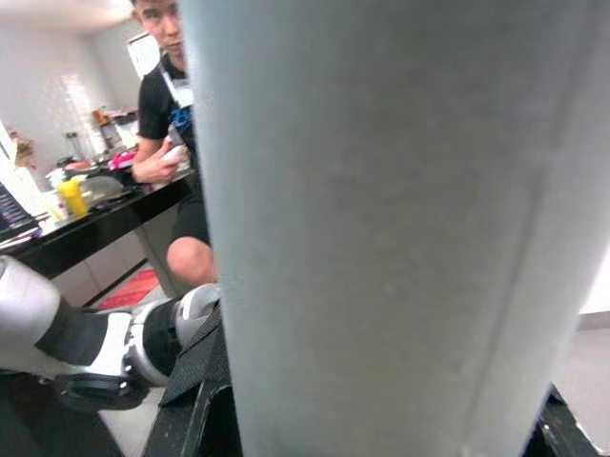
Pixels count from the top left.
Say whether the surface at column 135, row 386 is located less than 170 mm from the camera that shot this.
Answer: No
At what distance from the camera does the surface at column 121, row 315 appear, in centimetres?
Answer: 29.8 cm
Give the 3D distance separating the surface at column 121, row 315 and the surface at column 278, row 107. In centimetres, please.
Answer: 30.3 cm
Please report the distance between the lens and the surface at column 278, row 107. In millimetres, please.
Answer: 40 mm
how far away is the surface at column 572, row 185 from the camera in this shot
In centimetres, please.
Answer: 4.0 cm
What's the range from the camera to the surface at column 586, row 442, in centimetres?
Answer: 6.1 cm
